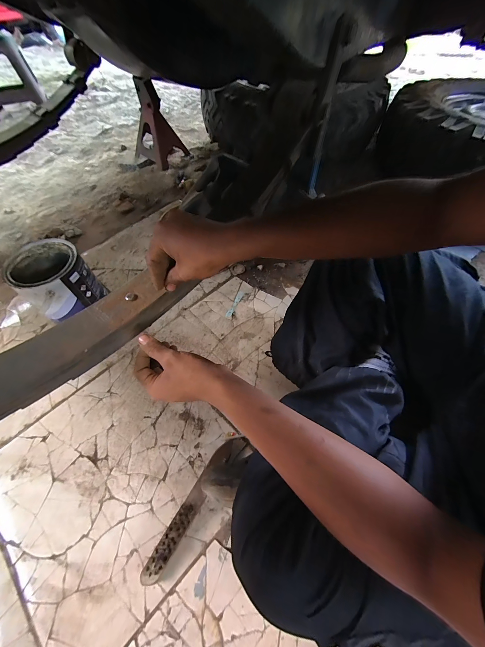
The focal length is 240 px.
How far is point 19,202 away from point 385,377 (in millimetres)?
1231

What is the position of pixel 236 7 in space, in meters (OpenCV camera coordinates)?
(-0.006, -0.341, 0.269)

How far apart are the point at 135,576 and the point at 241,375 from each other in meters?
0.36

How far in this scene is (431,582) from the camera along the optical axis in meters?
0.18

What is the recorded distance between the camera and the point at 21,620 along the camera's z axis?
34.7cm

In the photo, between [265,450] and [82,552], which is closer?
[265,450]

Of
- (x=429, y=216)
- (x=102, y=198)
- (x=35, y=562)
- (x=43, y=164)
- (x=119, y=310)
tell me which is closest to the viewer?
(x=429, y=216)

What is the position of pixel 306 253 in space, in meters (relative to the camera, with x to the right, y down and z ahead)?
(0.081, -0.089, 0.316)

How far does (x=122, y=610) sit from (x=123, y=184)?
1.11m

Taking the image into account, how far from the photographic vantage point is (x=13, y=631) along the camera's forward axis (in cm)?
34.0

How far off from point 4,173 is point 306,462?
4.670 feet

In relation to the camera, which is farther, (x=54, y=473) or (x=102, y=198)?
(x=102, y=198)

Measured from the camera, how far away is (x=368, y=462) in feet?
0.83

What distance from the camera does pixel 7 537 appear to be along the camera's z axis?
0.40 metres

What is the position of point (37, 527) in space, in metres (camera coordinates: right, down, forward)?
(-0.346, 0.344, 0.407)

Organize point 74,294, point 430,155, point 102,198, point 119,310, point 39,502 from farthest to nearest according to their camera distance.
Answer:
point 102,198, point 430,155, point 74,294, point 39,502, point 119,310

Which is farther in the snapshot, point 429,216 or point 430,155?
point 430,155

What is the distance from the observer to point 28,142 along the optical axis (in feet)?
2.12

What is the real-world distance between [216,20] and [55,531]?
0.78 metres

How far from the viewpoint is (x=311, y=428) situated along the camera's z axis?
27.1 cm

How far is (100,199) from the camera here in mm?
848

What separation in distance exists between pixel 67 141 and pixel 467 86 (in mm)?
1616

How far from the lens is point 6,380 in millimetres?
266
